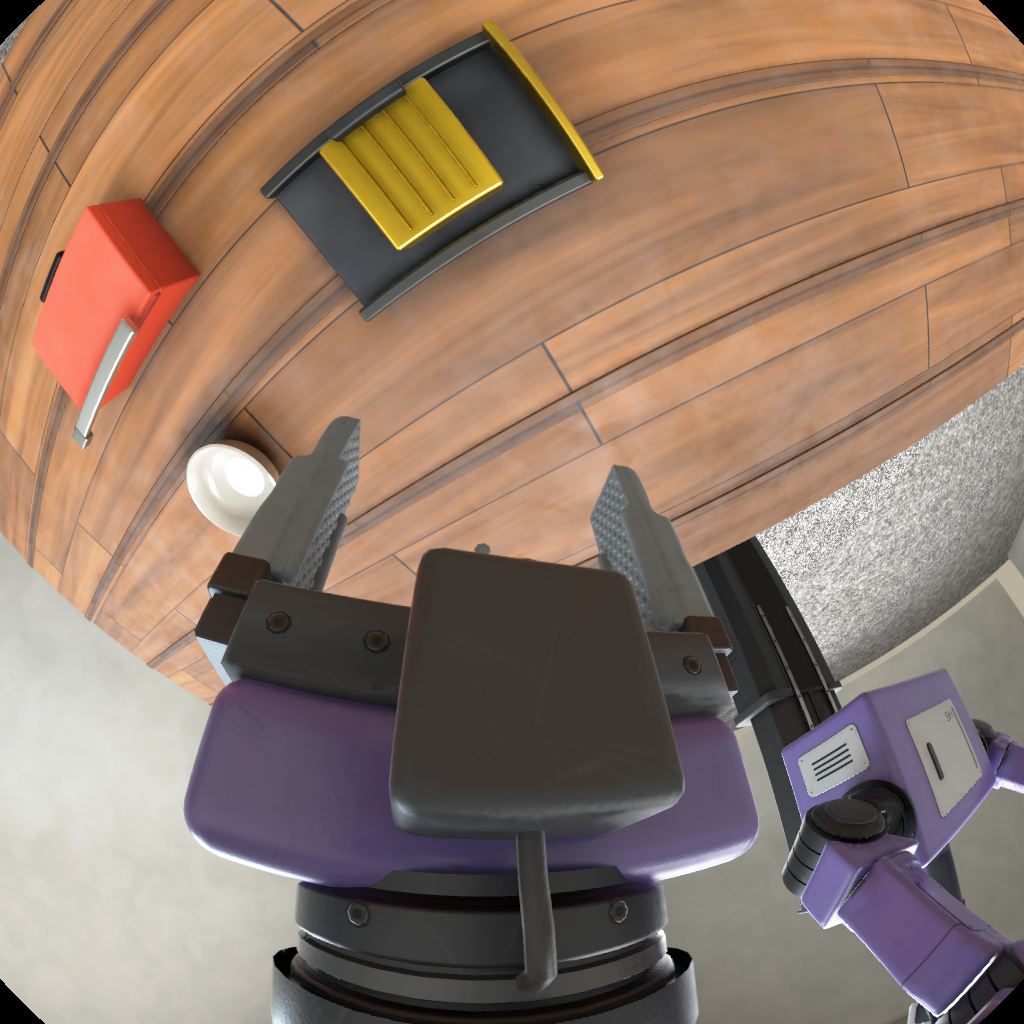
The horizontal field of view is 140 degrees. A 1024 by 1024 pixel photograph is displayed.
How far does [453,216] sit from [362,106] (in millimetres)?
74

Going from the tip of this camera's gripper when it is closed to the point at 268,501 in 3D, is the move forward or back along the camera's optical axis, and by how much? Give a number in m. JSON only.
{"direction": "back", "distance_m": 0.060}

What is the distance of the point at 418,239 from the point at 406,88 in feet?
0.26

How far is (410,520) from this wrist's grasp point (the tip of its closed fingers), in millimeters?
197

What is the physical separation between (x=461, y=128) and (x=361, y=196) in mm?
56

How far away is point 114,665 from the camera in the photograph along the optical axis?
1.82 metres

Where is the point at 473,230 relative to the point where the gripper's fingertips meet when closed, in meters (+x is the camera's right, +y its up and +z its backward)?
(-0.010, 0.133, -0.028)

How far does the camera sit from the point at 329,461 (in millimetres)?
117

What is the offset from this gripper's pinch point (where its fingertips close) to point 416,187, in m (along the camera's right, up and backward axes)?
(-0.033, 0.132, 0.011)

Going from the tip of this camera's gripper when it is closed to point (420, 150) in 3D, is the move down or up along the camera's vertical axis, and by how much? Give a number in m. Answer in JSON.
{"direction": "up", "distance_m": 0.146}

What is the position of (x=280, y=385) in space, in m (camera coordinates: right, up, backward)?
(-0.164, 0.090, -0.255)

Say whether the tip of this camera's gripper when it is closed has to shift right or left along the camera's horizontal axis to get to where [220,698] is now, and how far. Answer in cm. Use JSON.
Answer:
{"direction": "left", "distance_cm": 3.4}

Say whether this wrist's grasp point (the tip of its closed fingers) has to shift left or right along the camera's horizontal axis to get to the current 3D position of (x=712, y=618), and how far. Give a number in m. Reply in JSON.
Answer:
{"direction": "right", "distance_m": 0.064}

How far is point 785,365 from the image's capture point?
0.26 meters

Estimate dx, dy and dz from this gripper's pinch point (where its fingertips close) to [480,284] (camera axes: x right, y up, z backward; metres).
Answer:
(-0.008, 0.121, -0.068)

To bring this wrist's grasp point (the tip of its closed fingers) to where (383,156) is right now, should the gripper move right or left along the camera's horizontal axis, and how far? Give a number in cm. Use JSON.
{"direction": "left", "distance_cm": 4.7}

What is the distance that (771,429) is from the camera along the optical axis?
29.3cm

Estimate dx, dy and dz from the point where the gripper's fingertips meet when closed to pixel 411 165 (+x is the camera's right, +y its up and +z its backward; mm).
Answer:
(-35, 141, 18)

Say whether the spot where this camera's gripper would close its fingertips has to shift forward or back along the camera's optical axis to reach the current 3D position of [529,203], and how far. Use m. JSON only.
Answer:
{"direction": "forward", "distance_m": 0.019}

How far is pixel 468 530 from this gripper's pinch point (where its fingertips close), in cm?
19.5
